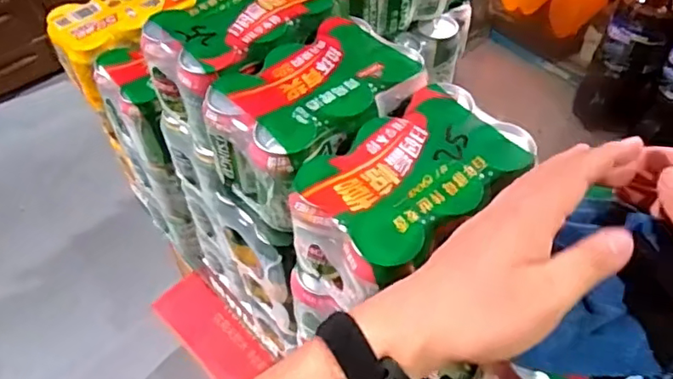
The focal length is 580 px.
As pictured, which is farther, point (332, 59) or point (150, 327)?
point (150, 327)

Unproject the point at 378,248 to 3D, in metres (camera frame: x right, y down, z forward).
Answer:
(0.030, 0.043, 0.429)

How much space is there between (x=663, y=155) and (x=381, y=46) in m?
0.276

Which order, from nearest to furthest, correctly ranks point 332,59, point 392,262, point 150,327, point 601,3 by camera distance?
point 392,262 → point 332,59 → point 601,3 → point 150,327

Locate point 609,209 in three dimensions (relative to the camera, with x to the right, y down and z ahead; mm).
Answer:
(195, 14, 421)

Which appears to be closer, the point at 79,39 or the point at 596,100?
the point at 79,39

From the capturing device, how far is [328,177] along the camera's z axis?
1.545 ft

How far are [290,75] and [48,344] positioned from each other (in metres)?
1.578

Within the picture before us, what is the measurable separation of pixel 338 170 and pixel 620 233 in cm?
21.5

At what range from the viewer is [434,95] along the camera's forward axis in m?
0.529

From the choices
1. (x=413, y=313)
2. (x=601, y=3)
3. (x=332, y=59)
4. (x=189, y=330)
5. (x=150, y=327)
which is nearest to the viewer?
(x=413, y=313)

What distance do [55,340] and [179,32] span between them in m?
1.488

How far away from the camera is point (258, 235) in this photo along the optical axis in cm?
58.5

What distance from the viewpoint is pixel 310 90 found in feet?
1.757

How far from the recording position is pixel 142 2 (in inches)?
32.74

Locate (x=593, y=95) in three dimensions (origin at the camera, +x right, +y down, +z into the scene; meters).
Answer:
(0.486, -0.178, 1.106)

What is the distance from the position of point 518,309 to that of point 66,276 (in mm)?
1752

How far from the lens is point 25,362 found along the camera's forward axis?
1.743 m

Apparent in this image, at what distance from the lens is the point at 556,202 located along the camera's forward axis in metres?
0.343

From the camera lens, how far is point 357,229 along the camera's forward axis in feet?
1.439

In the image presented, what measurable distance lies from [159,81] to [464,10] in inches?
23.63

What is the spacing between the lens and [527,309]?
32.1 cm

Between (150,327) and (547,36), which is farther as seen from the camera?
(150,327)
